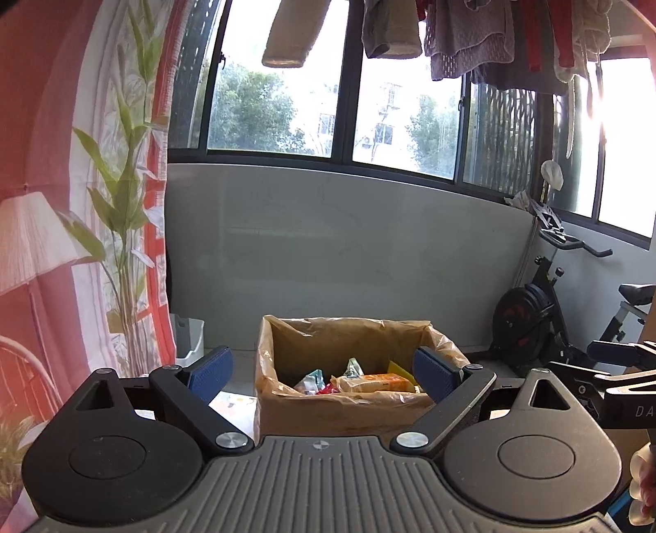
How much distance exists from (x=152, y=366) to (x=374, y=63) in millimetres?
1734

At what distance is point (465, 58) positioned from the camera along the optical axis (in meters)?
0.944

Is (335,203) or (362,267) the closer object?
(335,203)

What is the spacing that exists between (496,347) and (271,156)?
1.731 metres

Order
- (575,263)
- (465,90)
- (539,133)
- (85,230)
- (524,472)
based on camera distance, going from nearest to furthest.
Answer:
(524,472) < (85,230) < (575,263) < (465,90) < (539,133)

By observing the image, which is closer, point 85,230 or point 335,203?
point 85,230

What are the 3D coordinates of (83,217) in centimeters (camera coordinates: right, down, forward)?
(-40.1, -10.4, 39.7)

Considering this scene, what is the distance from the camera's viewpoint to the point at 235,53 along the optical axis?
1.234 meters

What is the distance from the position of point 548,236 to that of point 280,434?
4.877ft

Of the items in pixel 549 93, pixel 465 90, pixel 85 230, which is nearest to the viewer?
pixel 85 230

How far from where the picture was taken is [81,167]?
36.1cm

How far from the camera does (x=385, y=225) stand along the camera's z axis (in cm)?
153.0

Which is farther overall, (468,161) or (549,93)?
(468,161)

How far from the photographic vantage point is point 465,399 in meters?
0.076

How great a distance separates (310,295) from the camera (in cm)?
158.9

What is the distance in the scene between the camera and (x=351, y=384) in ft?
1.309

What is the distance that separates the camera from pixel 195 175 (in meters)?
1.301

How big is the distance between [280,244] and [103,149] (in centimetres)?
108.1

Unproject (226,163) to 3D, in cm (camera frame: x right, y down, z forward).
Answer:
(-44.2, -53.8, 131.9)

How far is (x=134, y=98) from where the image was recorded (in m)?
0.461

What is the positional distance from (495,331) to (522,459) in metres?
1.986

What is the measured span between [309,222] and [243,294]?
49.4cm

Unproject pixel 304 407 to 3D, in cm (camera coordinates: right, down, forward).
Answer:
(-1.9, 14.4, 32.3)
